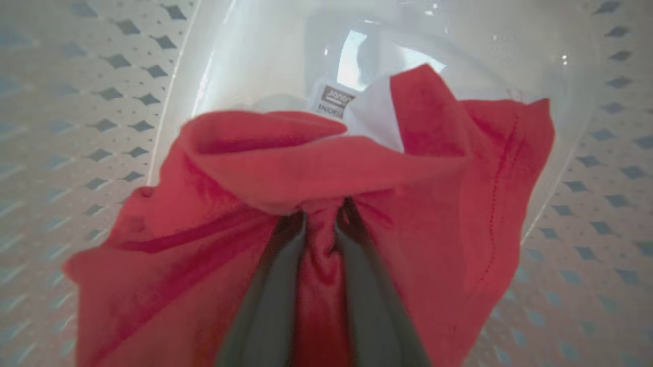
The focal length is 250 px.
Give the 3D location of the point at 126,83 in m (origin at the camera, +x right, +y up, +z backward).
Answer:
(-0.091, 0.041, -0.110)

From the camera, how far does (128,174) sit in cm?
13.1

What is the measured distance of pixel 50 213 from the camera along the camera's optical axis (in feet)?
0.329

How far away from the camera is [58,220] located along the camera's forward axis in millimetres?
104

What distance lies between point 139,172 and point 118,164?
1.4cm

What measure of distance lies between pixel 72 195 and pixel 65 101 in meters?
0.044

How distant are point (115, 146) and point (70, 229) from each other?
4.4 cm

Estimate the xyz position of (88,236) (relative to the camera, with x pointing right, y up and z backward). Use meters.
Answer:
(-0.120, -0.031, -0.121)

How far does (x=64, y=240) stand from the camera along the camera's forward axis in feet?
0.360

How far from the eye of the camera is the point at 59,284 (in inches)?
4.36

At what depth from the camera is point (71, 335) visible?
0.113 m

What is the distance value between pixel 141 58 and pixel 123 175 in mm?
61

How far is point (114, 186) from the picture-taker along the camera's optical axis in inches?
4.95

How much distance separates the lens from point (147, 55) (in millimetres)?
113

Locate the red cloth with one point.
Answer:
(229, 168)
